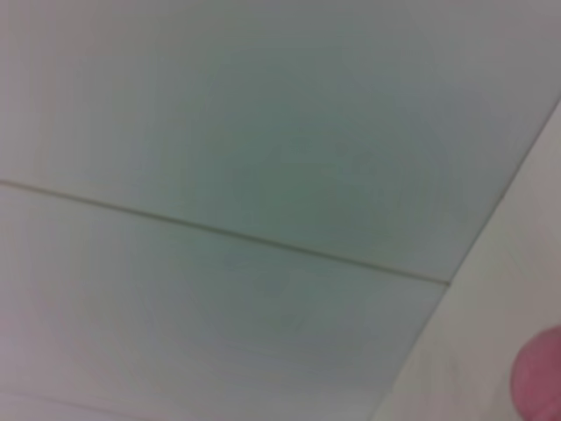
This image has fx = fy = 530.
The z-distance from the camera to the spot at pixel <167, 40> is 15.3 in.
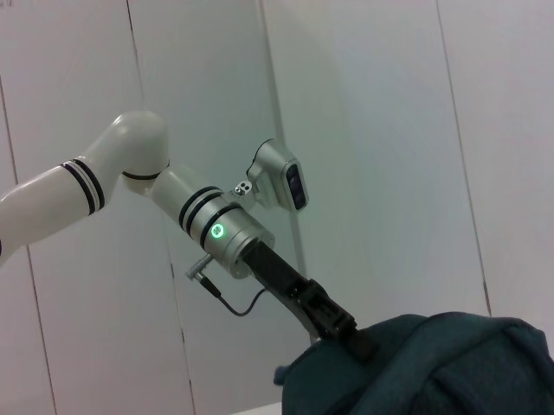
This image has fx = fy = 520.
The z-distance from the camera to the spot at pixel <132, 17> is 53.5 in.
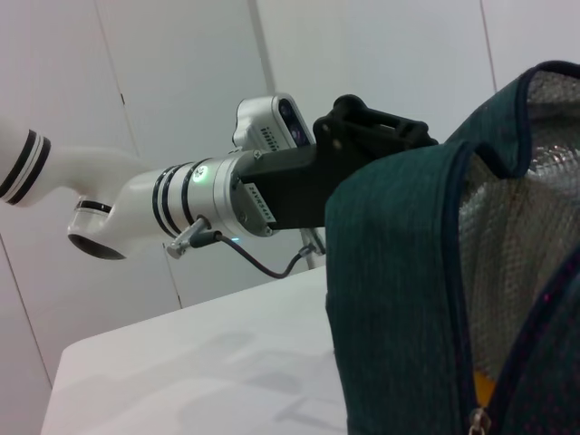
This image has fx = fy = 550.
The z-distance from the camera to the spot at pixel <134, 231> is 16.1 in.
